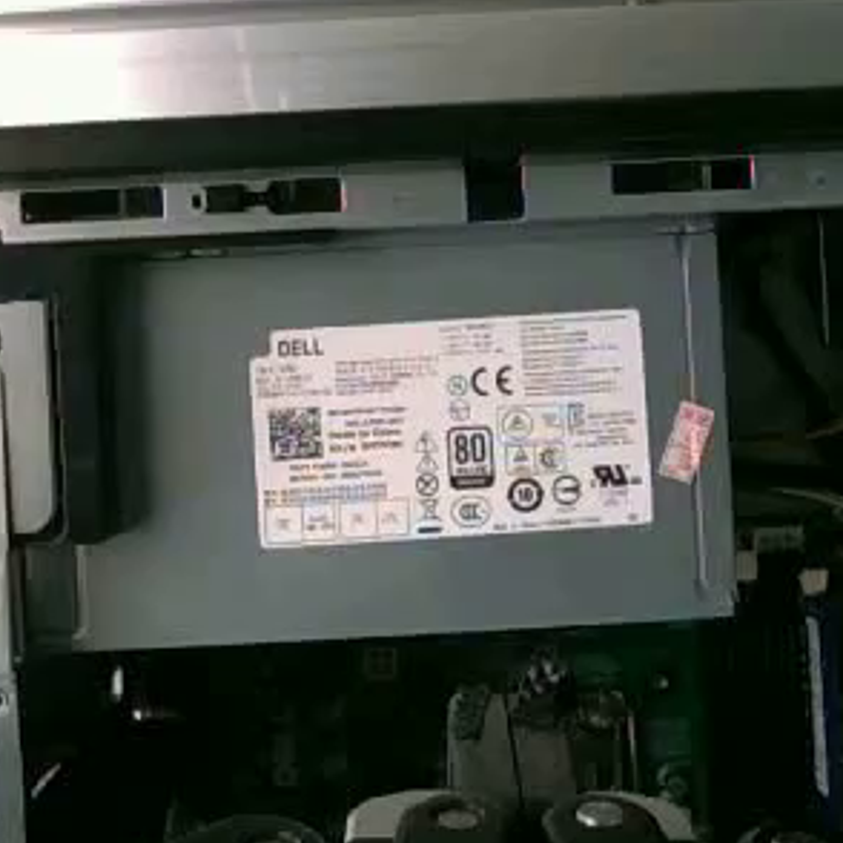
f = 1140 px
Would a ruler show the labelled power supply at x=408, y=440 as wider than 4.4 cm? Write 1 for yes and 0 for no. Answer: 1
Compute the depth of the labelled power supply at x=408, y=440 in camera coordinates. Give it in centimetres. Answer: 22.3 cm.
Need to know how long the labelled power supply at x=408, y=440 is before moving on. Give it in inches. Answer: 4.4 in.
